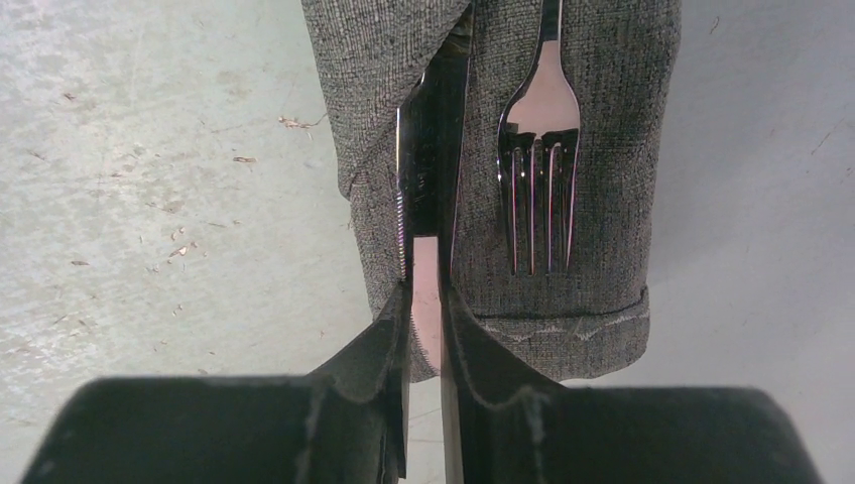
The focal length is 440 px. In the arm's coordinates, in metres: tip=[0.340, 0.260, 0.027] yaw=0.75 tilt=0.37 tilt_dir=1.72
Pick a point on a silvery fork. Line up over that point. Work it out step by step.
Silvery fork: at (538, 121)
Going straight down, the gripper lands at: (417, 265)
Gap right in the picture ~ 0.029 m
Gap up in the picture ~ 0.060 m
Picture right, in the arm's axes = (cos(yaw), sin(yaw)) = (cos(0.75), sin(0.75)) = (0.732, 0.682)
Picture up, in the arm's axes = (-sin(yaw), cos(yaw)) = (-0.682, 0.732)
Move = gap right * picture right + gap up * picture up = 0.029 * (0.732, 0.682) + 0.060 * (-0.682, 0.732) = (-0.020, 0.064) m
Target = tip + move = (0.340, 0.260) + (-0.020, 0.064) = (0.320, 0.324) m
Distance to move = sqrt((-0.020)**2 + 0.064**2) = 0.067 m
Lined up already (within 0.02 m)? 0.067 >= 0.02, so no
